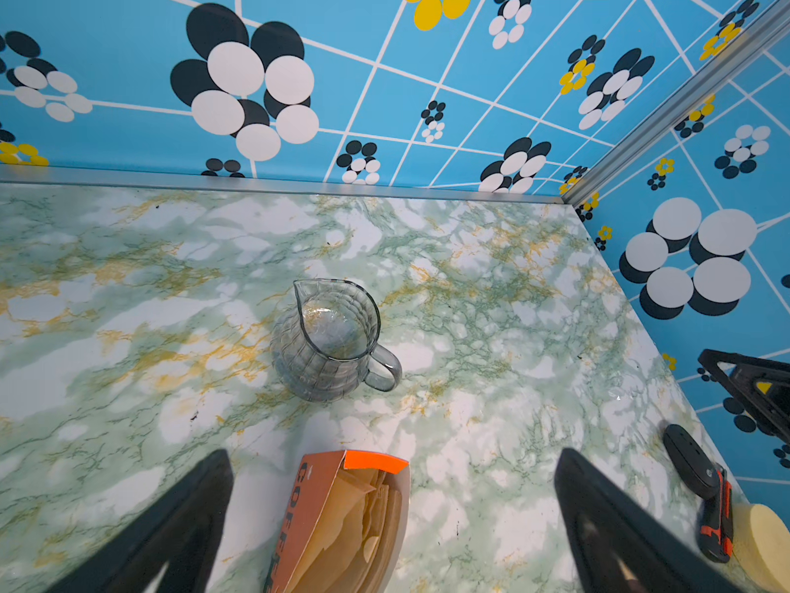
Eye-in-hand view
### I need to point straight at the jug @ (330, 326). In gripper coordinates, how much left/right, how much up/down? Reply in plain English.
The alignment correction needed for the jug @ (330, 326) in the gripper's own frame is 7.0 centimetres to the left and 14.3 centimetres down.

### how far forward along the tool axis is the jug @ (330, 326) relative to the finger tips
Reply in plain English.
To be level with the jug @ (330, 326), the gripper must still advance 27.2 centimetres.

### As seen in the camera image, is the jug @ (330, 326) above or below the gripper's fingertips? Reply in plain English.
In the camera image, the jug @ (330, 326) is above the gripper's fingertips.

